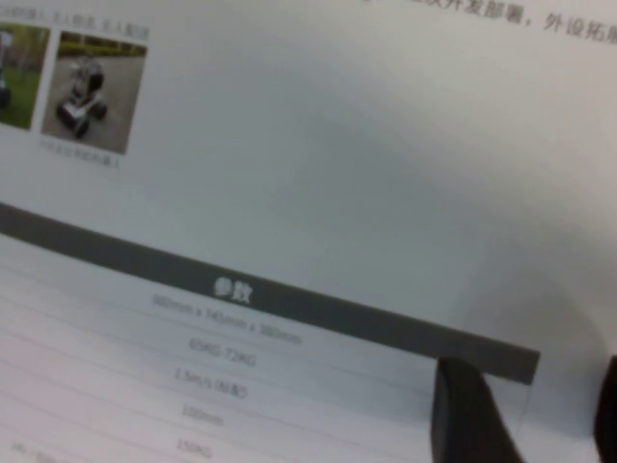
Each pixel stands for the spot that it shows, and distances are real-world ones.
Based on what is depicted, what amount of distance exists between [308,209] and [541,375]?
2.31 inches

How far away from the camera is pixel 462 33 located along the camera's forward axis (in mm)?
120

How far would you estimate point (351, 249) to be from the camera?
12.5 cm

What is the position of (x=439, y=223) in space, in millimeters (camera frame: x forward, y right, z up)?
(122, 27, 4)

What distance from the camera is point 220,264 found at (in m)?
0.131

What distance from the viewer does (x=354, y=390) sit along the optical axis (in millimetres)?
126

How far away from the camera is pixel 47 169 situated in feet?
0.461

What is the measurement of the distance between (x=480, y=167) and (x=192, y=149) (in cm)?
6.3

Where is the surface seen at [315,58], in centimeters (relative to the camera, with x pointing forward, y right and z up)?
(12.6, 0.2, 4.0)

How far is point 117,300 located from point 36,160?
0.039 m

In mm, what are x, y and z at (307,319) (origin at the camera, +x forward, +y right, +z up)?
(128, 0, -17)

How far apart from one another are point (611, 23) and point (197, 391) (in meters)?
0.115

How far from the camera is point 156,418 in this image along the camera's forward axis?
0.136 meters

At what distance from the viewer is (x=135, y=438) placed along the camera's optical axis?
0.138m

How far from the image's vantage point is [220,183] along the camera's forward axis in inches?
5.15

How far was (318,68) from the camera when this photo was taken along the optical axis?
12.6 cm

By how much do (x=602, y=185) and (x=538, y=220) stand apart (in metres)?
0.013
